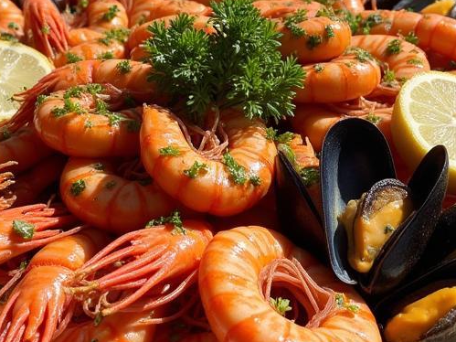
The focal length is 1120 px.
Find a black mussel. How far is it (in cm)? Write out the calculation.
Pixel: (376, 208)
Edge pixels: (366, 121), (386, 292)
Span in the image = √((386 - 366)² + (292 - 121)²) = 172 px
Real span ≈ 6.4 cm
Distance = focal length · real span / span in the image = 1120 · 6.4 / 172 = 41.7 cm
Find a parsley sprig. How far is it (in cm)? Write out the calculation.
Pixel: (225, 63)
Edge pixels: (146, 46), (302, 78)
Span in the image = √((302 - 146)² + (78 - 46)²) = 159 px
Real span ≈ 6.6 cm
Distance = focal length · real span / span in the image = 1120 · 6.6 / 159 = 46.5 cm
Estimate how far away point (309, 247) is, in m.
0.418
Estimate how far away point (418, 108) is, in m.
0.462
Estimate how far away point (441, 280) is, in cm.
39.3
